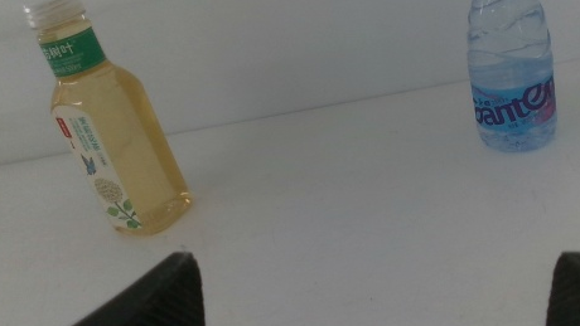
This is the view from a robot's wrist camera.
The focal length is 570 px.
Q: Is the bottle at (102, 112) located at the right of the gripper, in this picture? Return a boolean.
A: false
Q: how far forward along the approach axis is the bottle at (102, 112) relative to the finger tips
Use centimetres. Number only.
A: 31.6
